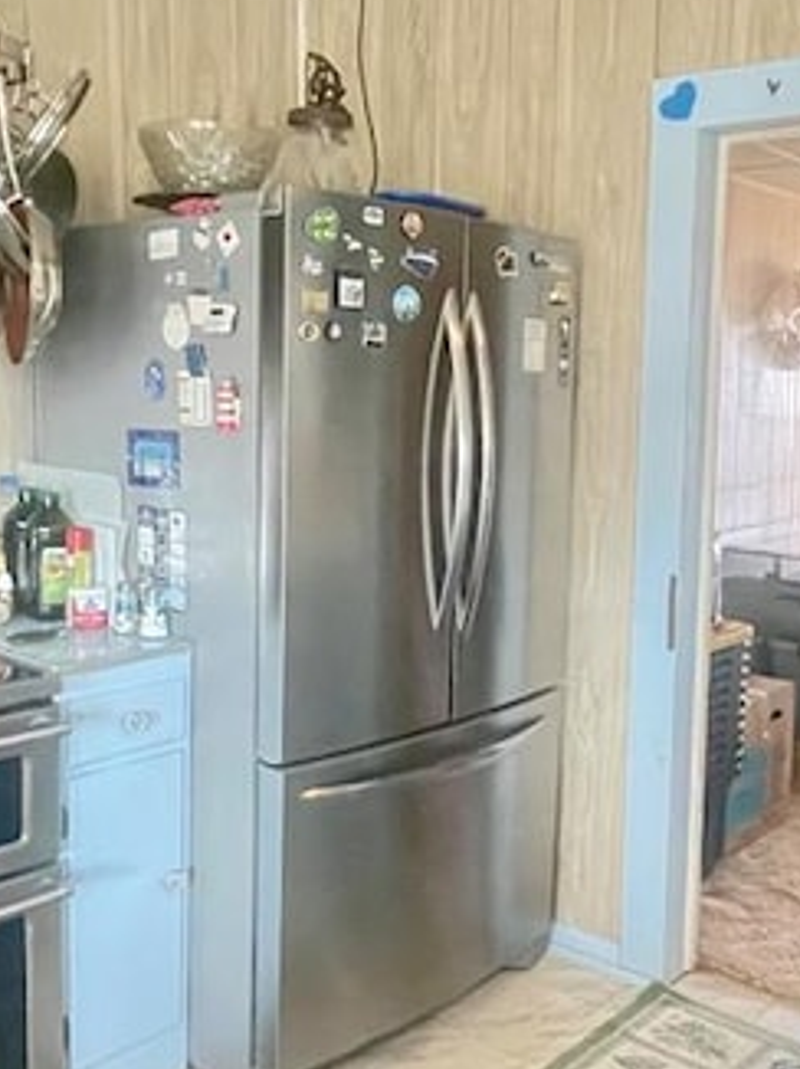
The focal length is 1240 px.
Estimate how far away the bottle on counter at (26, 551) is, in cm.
270.5
